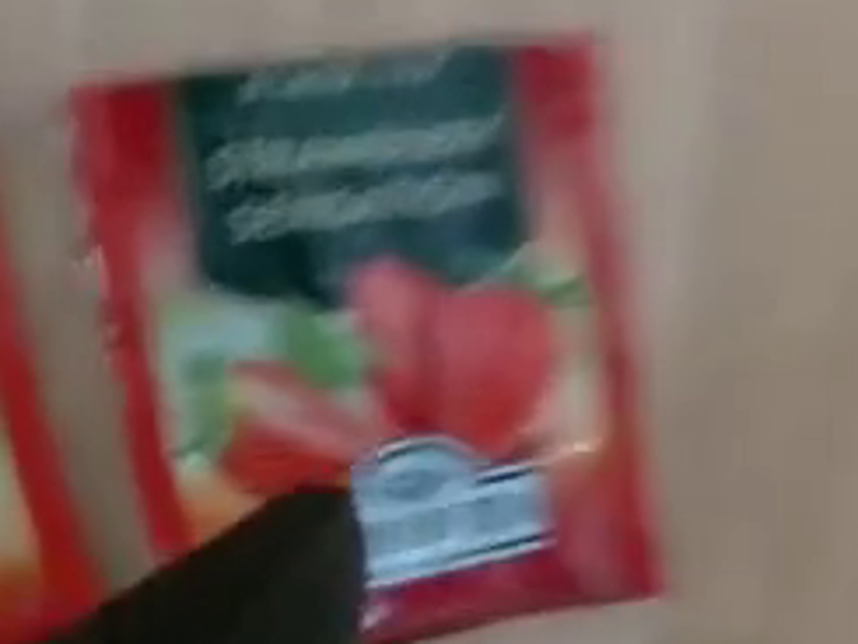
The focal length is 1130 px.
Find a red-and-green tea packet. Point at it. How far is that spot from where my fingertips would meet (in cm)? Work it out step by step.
Where the fingertips would meet: at (664, 501), depth ≈ 10.9 cm
Red-and-green tea packet: at (355, 239), depth ≈ 14.1 cm
Forward = object depth - fingertip depth = 14.1 - 10.9 = 3.2 cm
Right of the fingertips ≈ -3.5 cm
Down from the fingertips ≈ -2.7 cm
Straight-line distance = √(forward² + right² + down²) = √(3.2² + (-3.5)² + (-2.7)²) = 5.5 cm
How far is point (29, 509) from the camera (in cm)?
13.2
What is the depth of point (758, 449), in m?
0.16
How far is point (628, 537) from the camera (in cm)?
15.6
